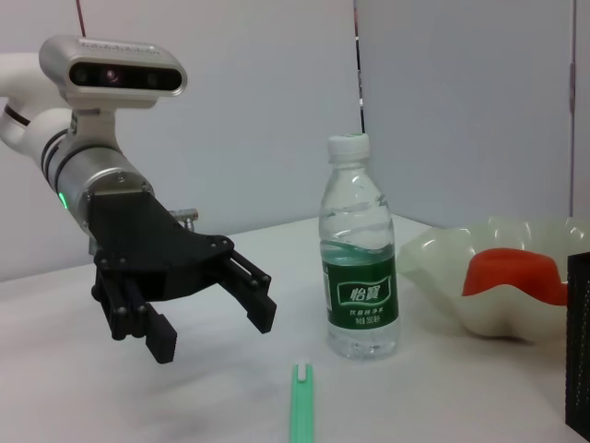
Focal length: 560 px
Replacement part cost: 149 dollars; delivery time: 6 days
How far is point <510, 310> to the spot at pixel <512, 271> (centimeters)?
Straight line: 4 cm.
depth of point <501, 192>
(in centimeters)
Its depth is about 67 cm.
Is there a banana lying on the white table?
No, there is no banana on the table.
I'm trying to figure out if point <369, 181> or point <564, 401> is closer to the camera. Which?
I'd say point <564, 401>.
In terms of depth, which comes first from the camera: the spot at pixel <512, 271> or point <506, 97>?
The spot at pixel <512, 271> is closest.
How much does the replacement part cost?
149 dollars
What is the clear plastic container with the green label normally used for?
Holding drinking water
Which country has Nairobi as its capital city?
Kenya
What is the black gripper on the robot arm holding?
The gripper is not holding anything.
